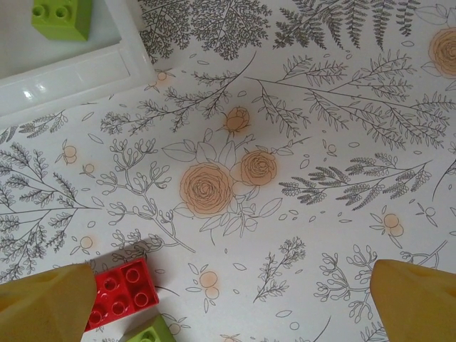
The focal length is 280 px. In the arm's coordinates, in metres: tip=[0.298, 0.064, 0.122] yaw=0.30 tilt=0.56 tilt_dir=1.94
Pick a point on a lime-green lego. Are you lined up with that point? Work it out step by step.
Lime-green lego: pixel (59, 19)
Where the gripper would land: (238, 238)
Error right in the picture ≈ -0.121 m
Error up in the picture ≈ 0.154 m
Picture right, in the arm's axes = (cos(yaw), sin(yaw)) = (cos(0.30), sin(0.30)) = (0.955, 0.296)
Picture up, in the arm's axes = (-sin(yaw), cos(yaw)) = (-0.296, 0.955)
Move = error right × picture right + error up × picture up = -0.121 × (0.955, 0.296) + 0.154 × (-0.296, 0.955) = (-0.161, 0.111) m
New position = tip + move = (0.298, 0.064) + (-0.161, 0.111) = (0.137, 0.175) m
Distance to move = √((-0.161)² + 0.111²) = 0.196 m
Lined up (within 0.02 m)? 0.196 ≥ 0.02, so no
